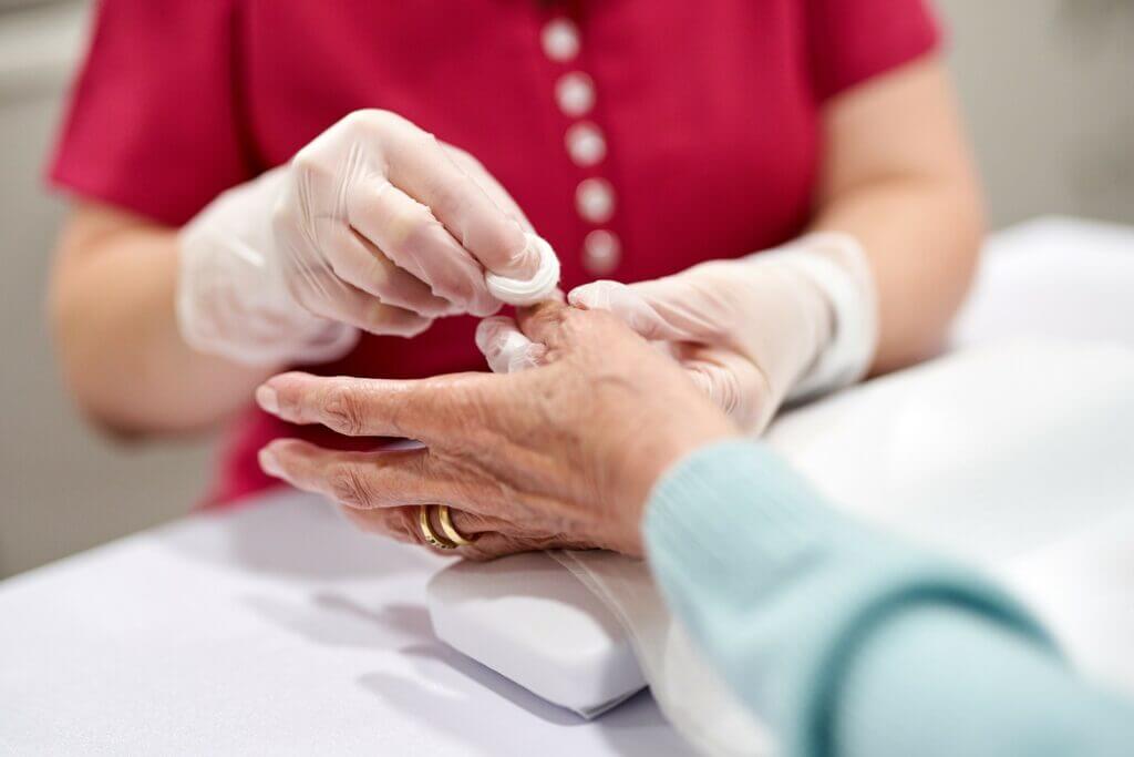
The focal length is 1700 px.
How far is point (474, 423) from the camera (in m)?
0.610
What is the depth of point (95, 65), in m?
0.847
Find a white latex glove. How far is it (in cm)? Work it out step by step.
Location: (740, 323)
Opposite edges: (477, 339), (876, 316)
Span in the image = √((876 - 477)² + (339 - 316)²) = 400 px
Actual span ≈ 16.5 cm
Depth = focal length × actual span / span in the image = 1700 × 16.5 / 400 = 70.1 cm
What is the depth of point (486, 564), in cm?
66.3
